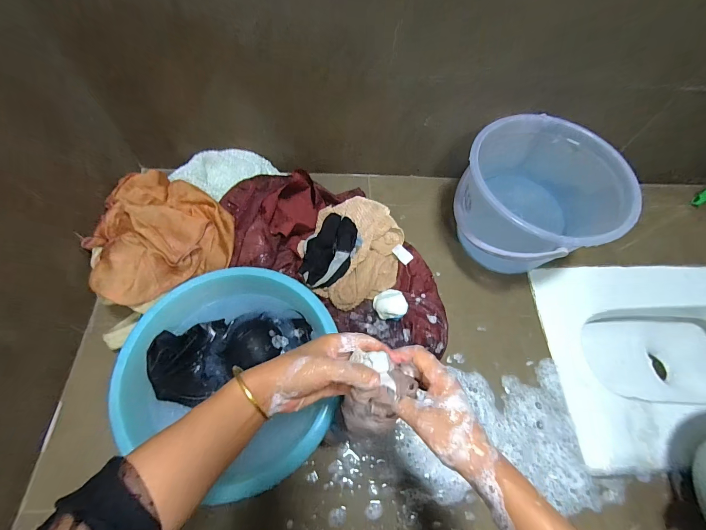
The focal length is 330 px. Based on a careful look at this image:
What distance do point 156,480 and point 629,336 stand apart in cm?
103.0

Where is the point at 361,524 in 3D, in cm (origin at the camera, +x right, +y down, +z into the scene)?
(1.4, 41.9, 52.6)

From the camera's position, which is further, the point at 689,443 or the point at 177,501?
the point at 689,443

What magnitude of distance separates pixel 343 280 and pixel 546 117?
1.741ft

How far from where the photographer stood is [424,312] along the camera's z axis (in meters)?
0.68

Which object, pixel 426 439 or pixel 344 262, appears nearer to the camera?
pixel 426 439

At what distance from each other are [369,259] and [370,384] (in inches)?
15.66

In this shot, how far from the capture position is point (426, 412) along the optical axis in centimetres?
32.0

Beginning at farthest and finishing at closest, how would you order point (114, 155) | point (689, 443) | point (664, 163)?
point (664, 163)
point (114, 155)
point (689, 443)

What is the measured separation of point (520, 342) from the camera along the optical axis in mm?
688

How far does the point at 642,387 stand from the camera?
81.8 centimetres

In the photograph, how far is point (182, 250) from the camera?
1.926 feet

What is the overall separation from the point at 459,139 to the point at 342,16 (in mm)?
361

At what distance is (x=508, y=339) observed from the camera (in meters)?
0.69

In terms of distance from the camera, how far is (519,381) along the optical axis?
25.40 inches

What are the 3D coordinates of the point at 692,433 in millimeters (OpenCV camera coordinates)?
(619, 307, 594)

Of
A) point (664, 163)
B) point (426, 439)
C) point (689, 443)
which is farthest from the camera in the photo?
point (664, 163)

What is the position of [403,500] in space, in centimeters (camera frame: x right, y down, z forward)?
(8.5, 39.3, 54.5)

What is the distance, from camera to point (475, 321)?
69.7 cm

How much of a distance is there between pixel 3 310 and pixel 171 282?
0.789 feet

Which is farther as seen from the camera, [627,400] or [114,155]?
[114,155]

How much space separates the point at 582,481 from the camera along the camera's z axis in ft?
1.87

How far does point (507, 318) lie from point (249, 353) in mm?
539
